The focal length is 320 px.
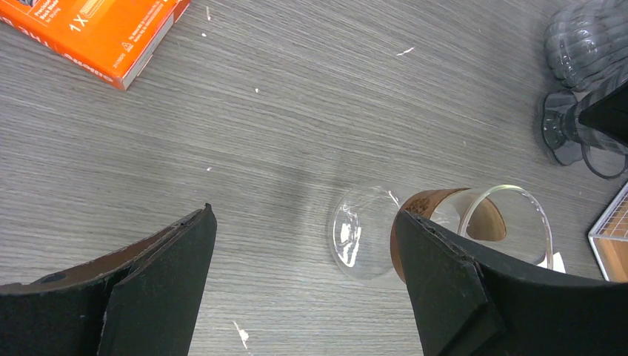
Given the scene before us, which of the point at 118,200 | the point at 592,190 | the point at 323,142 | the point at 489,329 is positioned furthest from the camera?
the point at 592,190

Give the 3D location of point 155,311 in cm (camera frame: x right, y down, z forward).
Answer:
(-4.6, 3.8, 9.1)

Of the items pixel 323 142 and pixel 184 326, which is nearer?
pixel 184 326

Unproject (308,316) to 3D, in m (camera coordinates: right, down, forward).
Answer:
(-0.005, 0.112, 0.260)

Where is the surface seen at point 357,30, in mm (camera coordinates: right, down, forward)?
(40, -138, 296)

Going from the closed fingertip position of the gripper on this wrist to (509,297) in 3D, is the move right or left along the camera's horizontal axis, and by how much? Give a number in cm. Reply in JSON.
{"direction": "right", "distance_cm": 4.4}

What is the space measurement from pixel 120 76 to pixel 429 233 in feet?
0.659

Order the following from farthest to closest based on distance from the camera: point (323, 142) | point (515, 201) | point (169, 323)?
point (323, 142)
point (515, 201)
point (169, 323)

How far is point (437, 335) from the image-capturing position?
10.4cm

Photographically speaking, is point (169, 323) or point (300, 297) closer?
point (169, 323)

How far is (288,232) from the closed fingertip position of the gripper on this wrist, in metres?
0.113

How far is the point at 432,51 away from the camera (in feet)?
1.081

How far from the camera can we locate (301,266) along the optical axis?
0.854ft

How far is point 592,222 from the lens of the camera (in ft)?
1.375

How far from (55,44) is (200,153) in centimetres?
10.4

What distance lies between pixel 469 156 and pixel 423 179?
70 millimetres

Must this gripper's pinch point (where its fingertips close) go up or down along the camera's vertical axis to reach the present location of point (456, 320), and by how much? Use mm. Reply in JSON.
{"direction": "down", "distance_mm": 22}

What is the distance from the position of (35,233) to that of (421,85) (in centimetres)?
33.3

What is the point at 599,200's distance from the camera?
16.89 inches

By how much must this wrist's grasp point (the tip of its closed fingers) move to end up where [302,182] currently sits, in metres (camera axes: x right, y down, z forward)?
(-0.006, -0.015, 0.116)

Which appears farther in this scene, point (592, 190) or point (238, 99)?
point (592, 190)

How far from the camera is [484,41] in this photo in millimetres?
362

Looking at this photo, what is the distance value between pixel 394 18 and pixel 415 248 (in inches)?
10.52

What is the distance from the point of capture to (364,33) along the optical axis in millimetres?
298

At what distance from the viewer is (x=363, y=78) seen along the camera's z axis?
295 mm

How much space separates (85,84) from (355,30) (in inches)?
8.72

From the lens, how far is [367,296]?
0.282 meters
